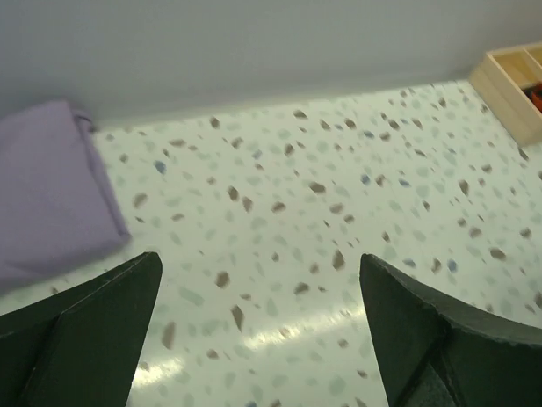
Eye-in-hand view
sensor-to-spot at pixel (416, 140) distance	517 millimetres
relative depth the spot at pixel (113, 239) wrt the spot at pixel (398, 323)	277 millimetres
viewer distance to the spot at pixel (299, 382)	349 millimetres
camera-to-spot at pixel (112, 163) distance	447 millimetres
the spot at pixel (39, 376) depth from viewpoint	73 millimetres
distance the spot at pixel (39, 376) to the spot at pixel (398, 323)	93 millimetres
depth reading for the spot at pixel (382, 120)	529 millimetres
straight-line distance the spot at pixel (382, 120) to the spot at pixel (416, 140)	60 millimetres
